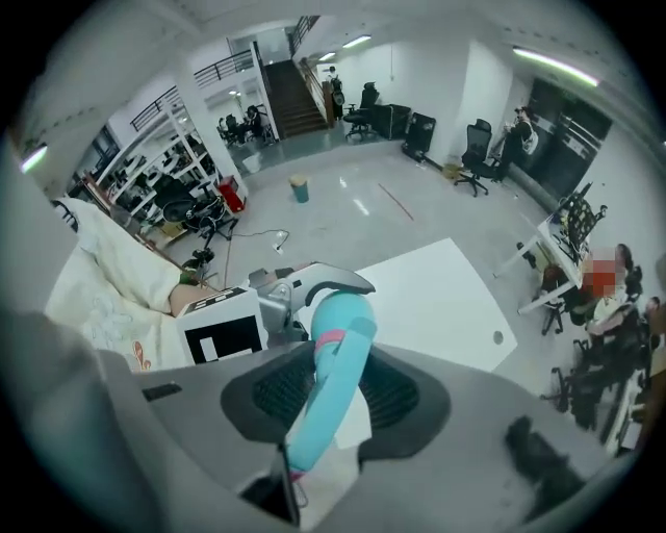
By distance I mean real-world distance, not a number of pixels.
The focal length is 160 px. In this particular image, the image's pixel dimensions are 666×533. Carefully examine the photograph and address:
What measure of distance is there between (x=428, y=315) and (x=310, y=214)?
1.898m

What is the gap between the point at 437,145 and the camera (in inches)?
86.20

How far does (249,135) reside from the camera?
11.295 ft

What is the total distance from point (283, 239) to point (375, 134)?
3.290 m

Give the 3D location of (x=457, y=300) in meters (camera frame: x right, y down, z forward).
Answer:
(0.494, 0.136, 0.549)

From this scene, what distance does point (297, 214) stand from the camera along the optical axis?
6.848 ft

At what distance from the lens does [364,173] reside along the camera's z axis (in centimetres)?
249.7

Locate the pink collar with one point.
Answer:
(330, 338)

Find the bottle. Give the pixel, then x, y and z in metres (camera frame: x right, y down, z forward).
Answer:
(341, 308), at (0.004, 0.040, 0.148)

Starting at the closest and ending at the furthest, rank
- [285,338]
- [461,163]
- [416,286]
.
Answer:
[285,338] → [416,286] → [461,163]

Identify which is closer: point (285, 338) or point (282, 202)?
point (285, 338)

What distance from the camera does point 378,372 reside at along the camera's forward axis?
80 millimetres

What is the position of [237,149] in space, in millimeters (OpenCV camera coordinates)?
(-2907, -3444, 3480)

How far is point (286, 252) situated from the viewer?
1.770m

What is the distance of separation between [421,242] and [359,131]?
3149 mm

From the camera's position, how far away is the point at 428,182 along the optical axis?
7.387 ft

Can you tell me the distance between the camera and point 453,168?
2.224 m

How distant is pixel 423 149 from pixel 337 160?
1739 millimetres

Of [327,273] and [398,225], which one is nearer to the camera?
[327,273]
